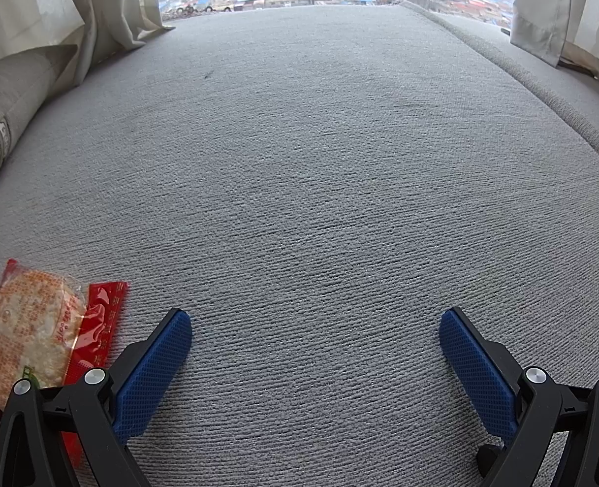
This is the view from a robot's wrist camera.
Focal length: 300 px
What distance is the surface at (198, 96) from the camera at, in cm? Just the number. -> 21.9
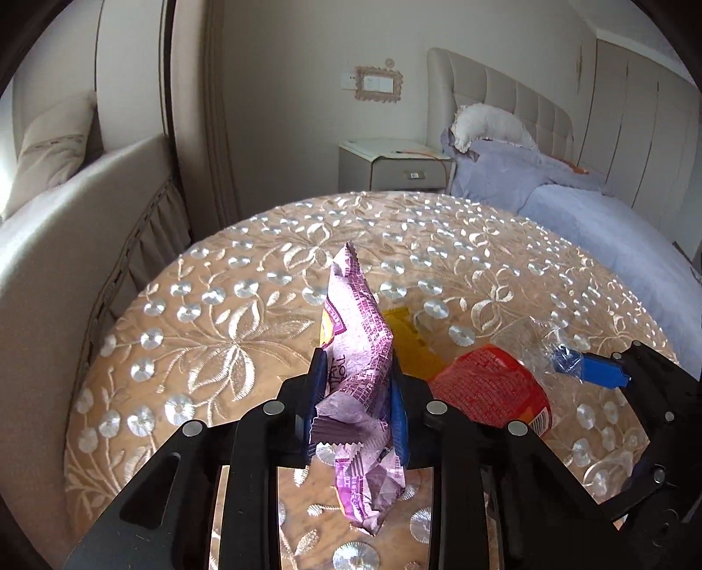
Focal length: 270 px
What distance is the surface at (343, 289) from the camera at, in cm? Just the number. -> 12.3
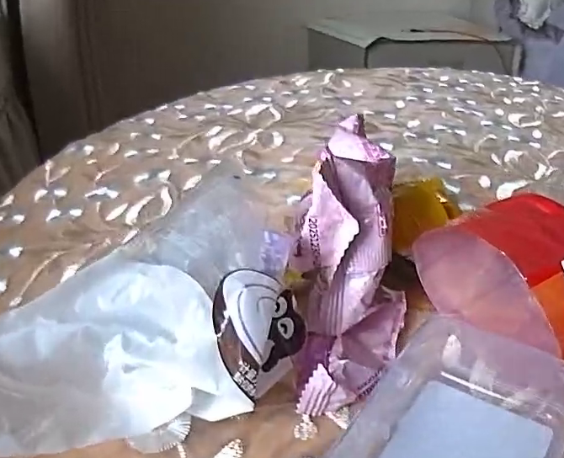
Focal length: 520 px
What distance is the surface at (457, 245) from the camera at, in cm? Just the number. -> 17.3
